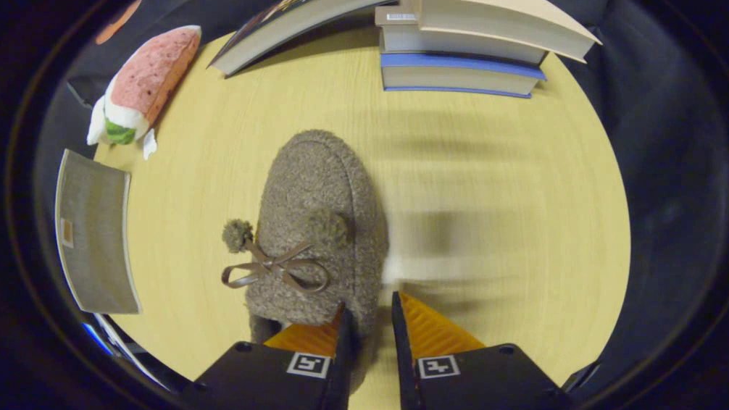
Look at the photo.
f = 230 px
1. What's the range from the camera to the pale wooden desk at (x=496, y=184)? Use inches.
Depth: 6.4 inches.
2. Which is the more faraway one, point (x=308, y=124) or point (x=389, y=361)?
Point (x=308, y=124) is more distant.
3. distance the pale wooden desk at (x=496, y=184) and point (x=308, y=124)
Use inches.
Estimated: 6.9 inches.
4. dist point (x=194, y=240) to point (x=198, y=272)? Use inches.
Roughly 1.5 inches in a straight line.
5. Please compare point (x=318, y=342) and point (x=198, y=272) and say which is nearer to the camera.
Should be point (x=318, y=342).
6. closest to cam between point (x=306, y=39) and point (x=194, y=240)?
I'd say point (x=194, y=240).
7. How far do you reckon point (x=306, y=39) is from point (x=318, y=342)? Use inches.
About 14.8 inches.
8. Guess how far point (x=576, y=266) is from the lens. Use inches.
Around 5.1 inches.
